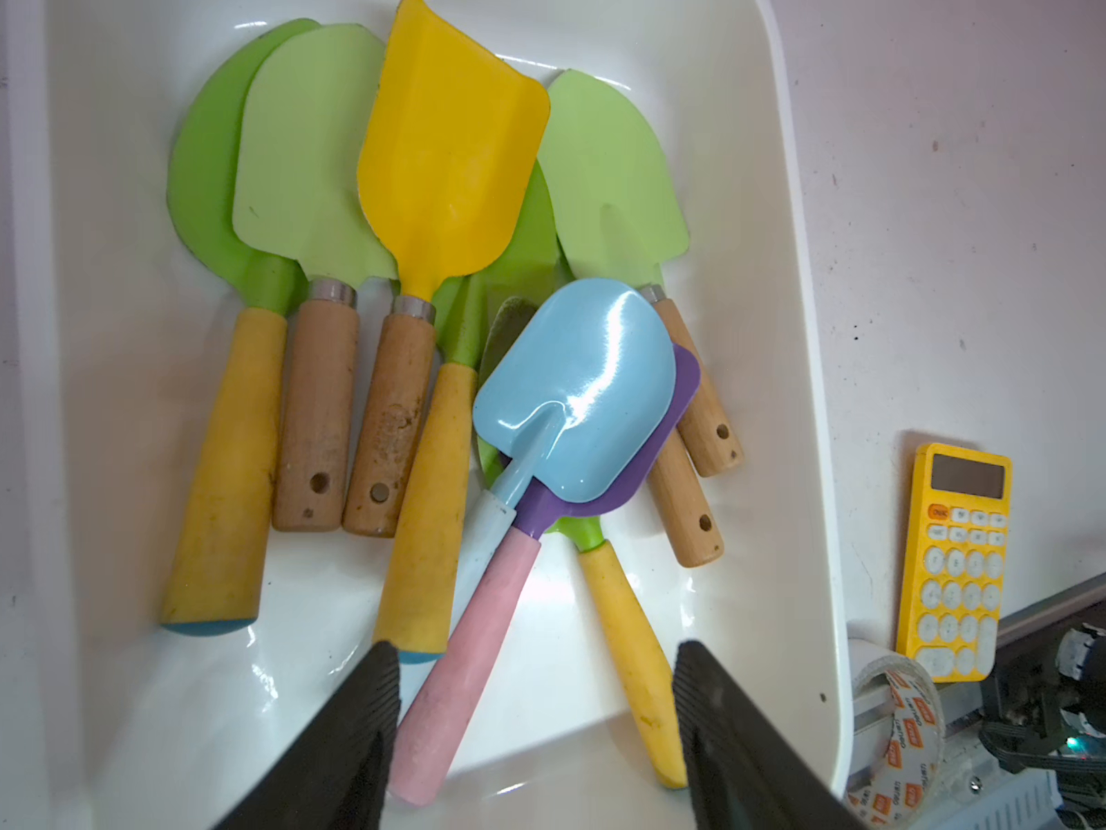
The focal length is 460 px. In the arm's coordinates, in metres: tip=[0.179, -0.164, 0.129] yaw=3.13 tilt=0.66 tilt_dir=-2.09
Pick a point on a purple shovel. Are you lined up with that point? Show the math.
Purple shovel: pixel (482, 639)
Where the gripper would land if lowered vertically: (461, 582)
Gap right in the picture ≈ 0.013 m
Gap up in the picture ≈ -0.026 m
Picture right, in the arm's axes = (cos(yaw), sin(yaw)) = (cos(3.13), sin(3.13)) = (-1.000, 0.012)
Picture up, in the arm's axes = (-sin(yaw), cos(yaw)) = (-0.012, -1.000)
Move = gap right · picture right + gap up · picture up = 0.013 · (-1.000, 0.012) + (-0.026) · (-0.012, -1.000) = (-0.013, 0.026) m
Target = tip + move = (0.179, -0.164) + (-0.013, 0.026) = (0.166, -0.138) m
Distance to move = √((-0.013)² + 0.026²) = 0.029 m
Lined up (within 0.02 m)? 0.029 ≥ 0.02, so no
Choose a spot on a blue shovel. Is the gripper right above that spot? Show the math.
Blue shovel: pixel (576, 389)
Where the gripper would land if lowered vertically: (461, 582)
Gap right in the picture ≈ 0.046 m
Gap up in the picture ≈ 0.067 m
Picture right, in the arm's axes = (cos(yaw), sin(yaw)) = (cos(3.13), sin(3.13)) = (-1.000, 0.012)
Picture up, in the arm's axes = (-sin(yaw), cos(yaw)) = (-0.012, -1.000)
Move = gap right · picture right + gap up · picture up = 0.046 · (-1.000, 0.012) + 0.067 · (-0.012, -1.000) = (-0.047, -0.066) m
Target = tip + move = (0.179, -0.164) + (-0.047, -0.066) = (0.132, -0.230) m
Distance to move = √((-0.047)² + (-0.066)²) = 0.081 m
Lined up (within 0.02 m)? 0.081 ≥ 0.02, so no
